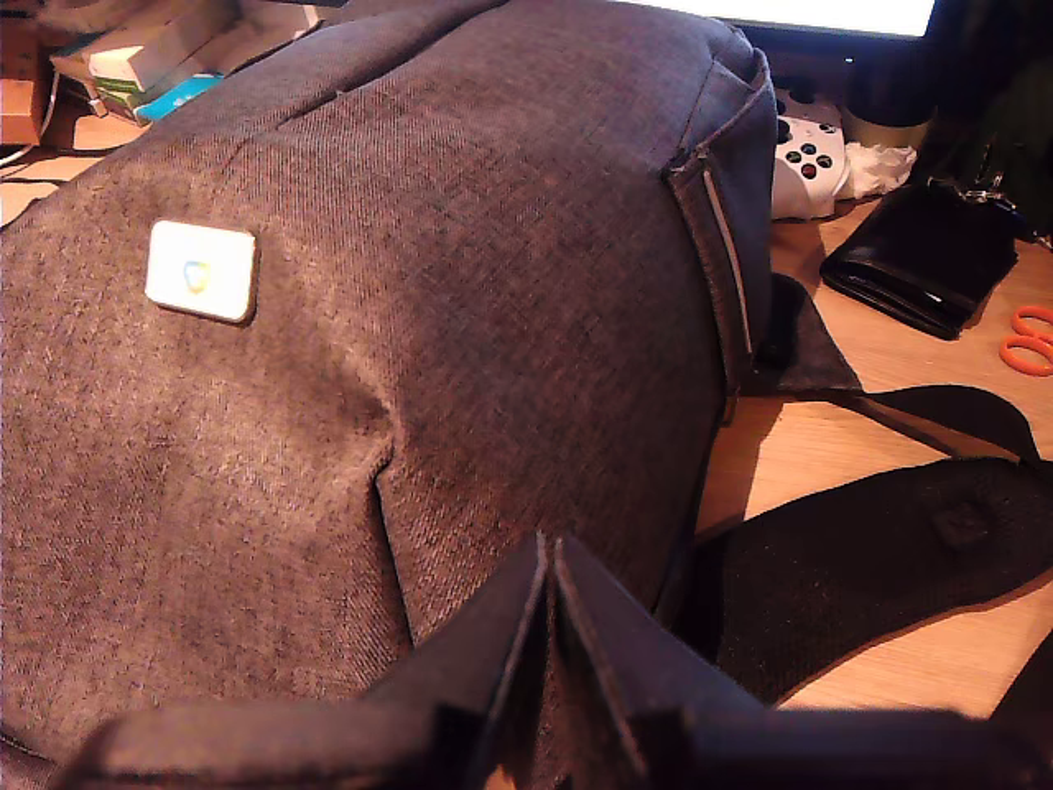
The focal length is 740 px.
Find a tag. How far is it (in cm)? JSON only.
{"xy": [203, 267], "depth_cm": 23.1}
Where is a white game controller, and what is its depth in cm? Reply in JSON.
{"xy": [810, 152], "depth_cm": 52.9}
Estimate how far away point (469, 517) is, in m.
0.213
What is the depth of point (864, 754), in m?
0.053
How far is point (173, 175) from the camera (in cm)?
23.8
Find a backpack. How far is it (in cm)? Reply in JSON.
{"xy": [502, 204], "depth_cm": 25.4}
